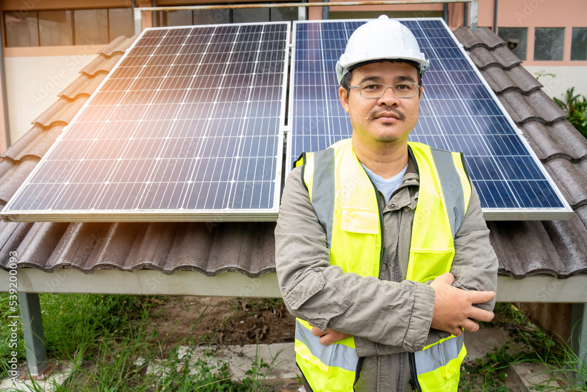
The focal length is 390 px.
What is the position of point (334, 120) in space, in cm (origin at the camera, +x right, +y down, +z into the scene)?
(39, -71, 359)

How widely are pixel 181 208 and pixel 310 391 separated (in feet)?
5.12

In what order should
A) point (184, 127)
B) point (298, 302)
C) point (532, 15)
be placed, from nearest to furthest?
point (298, 302) < point (184, 127) < point (532, 15)

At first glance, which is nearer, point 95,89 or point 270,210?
point 270,210

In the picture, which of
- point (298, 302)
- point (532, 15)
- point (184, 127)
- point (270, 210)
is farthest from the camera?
point (532, 15)

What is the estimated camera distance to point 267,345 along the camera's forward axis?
459 centimetres

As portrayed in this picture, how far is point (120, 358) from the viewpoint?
12.7ft

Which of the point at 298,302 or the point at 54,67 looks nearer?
the point at 298,302

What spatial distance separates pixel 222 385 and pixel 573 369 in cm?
319

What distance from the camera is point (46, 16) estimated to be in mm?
11062

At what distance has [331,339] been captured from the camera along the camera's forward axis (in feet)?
6.09

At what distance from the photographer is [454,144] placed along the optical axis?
3.34m

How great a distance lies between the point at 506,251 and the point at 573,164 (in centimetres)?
143

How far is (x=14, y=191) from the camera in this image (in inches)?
147

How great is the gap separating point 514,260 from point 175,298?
4790 mm

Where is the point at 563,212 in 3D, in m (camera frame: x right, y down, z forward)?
(1.97, 0.12, 2.80)

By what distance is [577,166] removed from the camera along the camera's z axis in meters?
3.75

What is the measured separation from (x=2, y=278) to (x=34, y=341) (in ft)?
2.87

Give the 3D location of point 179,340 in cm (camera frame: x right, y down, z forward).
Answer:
(-140, 178, 476)

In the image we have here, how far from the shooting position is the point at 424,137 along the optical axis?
3.38 m

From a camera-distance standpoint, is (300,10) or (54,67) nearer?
(300,10)

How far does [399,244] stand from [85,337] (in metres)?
3.98

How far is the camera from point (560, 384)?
3545 millimetres
